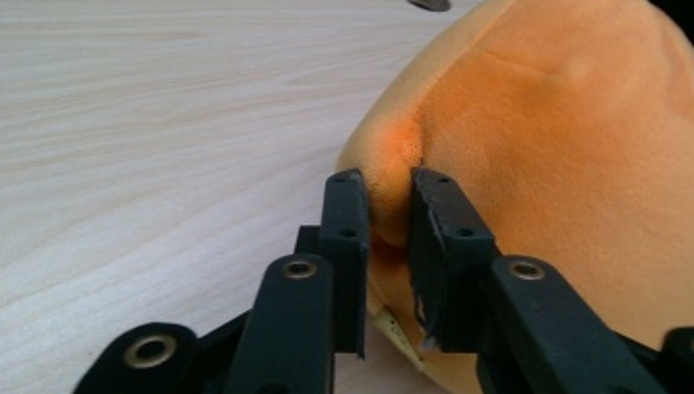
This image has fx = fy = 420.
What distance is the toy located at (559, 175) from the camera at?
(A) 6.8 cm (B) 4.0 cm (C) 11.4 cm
(C) 11.4 cm
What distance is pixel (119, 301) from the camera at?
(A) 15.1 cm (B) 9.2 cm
(A) 15.1 cm
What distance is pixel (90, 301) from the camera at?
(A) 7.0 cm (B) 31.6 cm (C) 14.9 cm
(C) 14.9 cm
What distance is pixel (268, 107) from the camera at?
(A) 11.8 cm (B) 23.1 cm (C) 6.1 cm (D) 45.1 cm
(B) 23.1 cm
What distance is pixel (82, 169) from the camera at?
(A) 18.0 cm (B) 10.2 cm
(A) 18.0 cm
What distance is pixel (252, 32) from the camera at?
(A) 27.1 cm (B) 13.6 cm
(A) 27.1 cm
